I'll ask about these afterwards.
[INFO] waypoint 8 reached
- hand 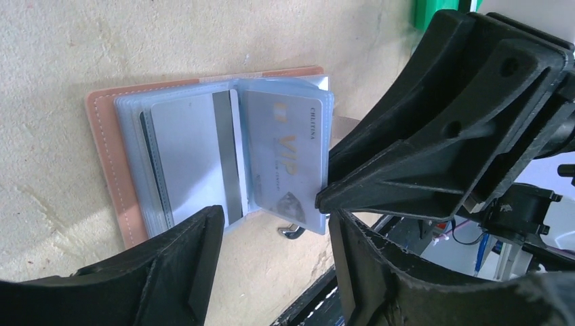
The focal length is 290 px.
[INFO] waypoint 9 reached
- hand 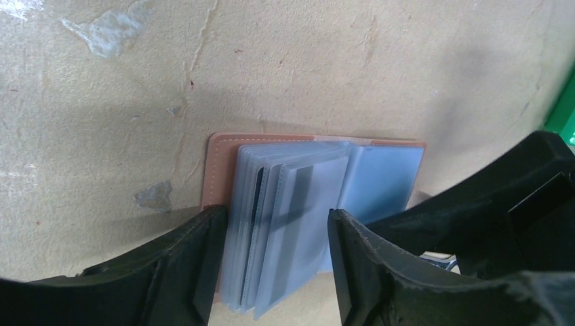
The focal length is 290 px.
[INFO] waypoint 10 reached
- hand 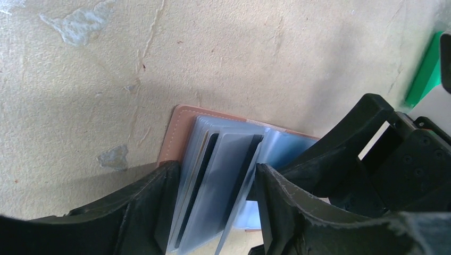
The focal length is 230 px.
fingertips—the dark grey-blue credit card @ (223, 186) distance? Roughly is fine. The dark grey-blue credit card @ (223, 186) is 26 mm away.
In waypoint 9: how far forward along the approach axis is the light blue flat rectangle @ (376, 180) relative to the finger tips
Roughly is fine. About 38 mm along the axis.
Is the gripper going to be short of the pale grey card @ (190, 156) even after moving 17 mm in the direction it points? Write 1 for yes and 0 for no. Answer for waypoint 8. 1
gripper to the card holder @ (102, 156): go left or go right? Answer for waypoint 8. The card holder @ (102, 156)? left.
